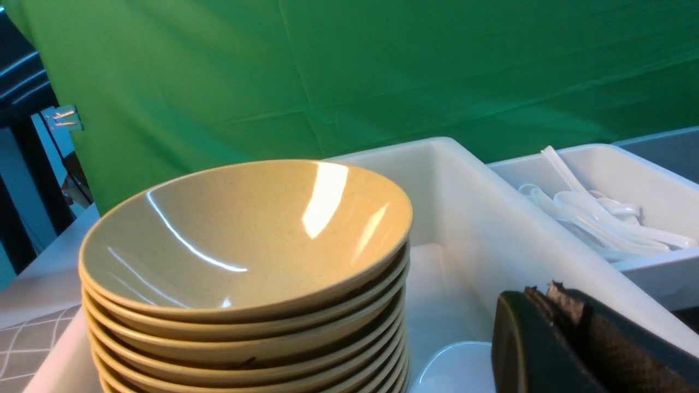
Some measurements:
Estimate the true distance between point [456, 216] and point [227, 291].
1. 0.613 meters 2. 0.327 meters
2
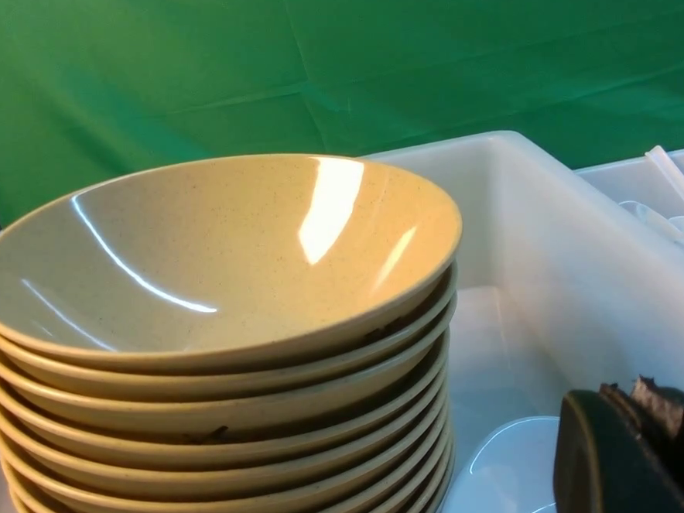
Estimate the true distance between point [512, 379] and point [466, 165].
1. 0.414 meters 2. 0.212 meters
2
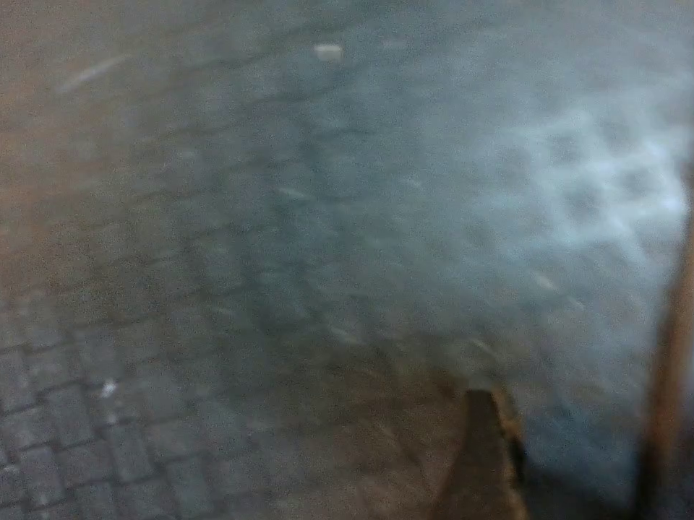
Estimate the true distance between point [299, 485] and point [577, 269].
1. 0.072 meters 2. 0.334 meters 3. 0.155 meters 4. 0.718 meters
1
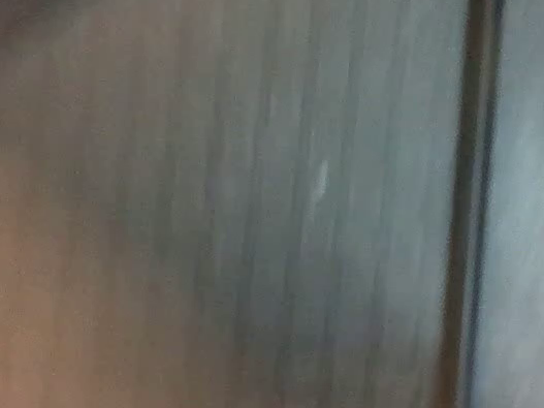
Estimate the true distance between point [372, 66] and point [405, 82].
0.009 meters
